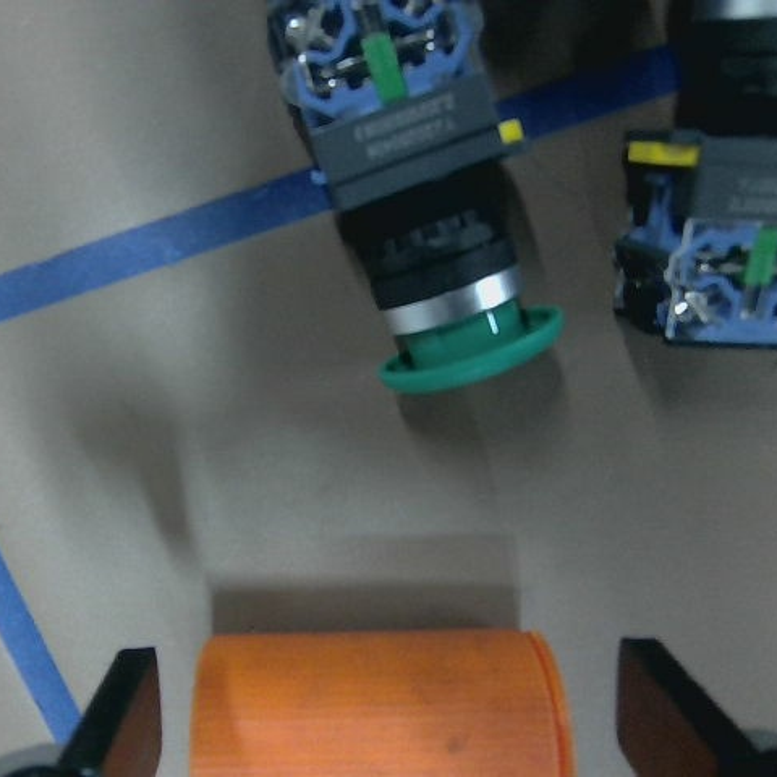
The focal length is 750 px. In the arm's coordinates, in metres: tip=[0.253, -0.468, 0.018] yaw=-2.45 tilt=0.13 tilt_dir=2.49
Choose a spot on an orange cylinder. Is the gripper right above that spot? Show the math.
Orange cylinder: at (410, 703)
Spot straight below the gripper: (376, 630)
Error right in the picture ≈ 0.007 m
Error up in the picture ≈ -0.009 m
Picture right, in the arm's axes = (cos(yaw), sin(yaw)) = (cos(-2.45), sin(-2.45)) = (-0.770, -0.638)
Picture up, in the arm's axes = (-sin(yaw), cos(yaw)) = (0.638, -0.770)
Move = error right * picture right + error up * picture up = 0.007 * (-0.770, -0.638) + (-0.009) * (0.638, -0.770) = (-0.011, 0.002) m
New position = tip + move = (0.253, -0.468) + (-0.011, 0.002) = (0.242, -0.466) m
Distance to move = sqrt((-0.011)^2 + 0.002^2) = 0.011 m
Lined up (within 0.02 m)? 0.011 < 0.02, so yes
